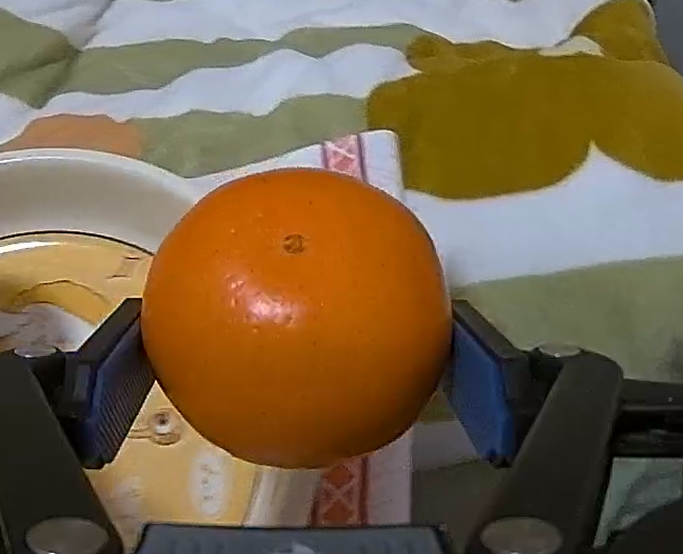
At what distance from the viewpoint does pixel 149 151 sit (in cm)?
48.7

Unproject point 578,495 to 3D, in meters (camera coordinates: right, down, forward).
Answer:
(0.022, 0.021, 0.070)

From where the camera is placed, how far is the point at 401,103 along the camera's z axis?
1.558 feet

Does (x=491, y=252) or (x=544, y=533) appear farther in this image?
(x=491, y=252)

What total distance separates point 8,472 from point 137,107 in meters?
0.509

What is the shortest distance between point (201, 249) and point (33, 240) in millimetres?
179

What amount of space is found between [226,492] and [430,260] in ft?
0.439

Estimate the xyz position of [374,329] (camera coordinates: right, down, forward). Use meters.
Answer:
(0.005, 0.008, 0.116)

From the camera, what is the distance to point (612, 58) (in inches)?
17.93

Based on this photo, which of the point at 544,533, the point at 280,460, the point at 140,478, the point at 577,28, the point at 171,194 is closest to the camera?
the point at 544,533

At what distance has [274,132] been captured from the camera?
482 mm

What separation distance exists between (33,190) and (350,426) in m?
0.196

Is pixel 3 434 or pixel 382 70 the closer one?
pixel 3 434

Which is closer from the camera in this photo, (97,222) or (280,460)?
(280,460)

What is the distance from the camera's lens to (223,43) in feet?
1.986

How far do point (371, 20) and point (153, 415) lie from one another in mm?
441

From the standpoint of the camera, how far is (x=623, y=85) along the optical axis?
426 millimetres

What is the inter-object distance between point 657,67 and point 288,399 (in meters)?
0.419

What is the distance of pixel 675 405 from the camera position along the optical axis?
0.091 m

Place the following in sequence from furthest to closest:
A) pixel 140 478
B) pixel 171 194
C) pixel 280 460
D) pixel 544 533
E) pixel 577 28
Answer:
1. pixel 577 28
2. pixel 171 194
3. pixel 140 478
4. pixel 280 460
5. pixel 544 533

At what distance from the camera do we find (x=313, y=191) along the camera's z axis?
12.5cm

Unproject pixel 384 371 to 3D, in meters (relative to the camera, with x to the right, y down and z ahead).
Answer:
(0.007, 0.014, 0.117)

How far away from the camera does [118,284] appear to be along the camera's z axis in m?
0.268
